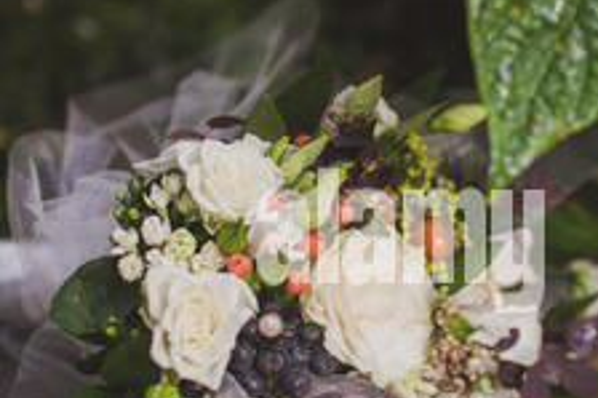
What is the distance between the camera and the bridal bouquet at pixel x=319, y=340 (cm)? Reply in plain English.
The bridal bouquet at pixel x=319, y=340 sits 74.7 cm from the camera.
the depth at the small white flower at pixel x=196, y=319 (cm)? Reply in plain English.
Measured from the camera, the small white flower at pixel x=196, y=319 is 70.7 cm away.
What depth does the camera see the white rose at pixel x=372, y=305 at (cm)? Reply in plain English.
The white rose at pixel x=372, y=305 lies at roughly 72.1 cm from the camera.
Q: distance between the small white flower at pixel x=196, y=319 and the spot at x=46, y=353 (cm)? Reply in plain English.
From the small white flower at pixel x=196, y=319 to the spot at x=46, y=353 it is 13.1 cm.
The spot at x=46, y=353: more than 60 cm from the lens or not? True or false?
True.
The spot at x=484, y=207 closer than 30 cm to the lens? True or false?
False.
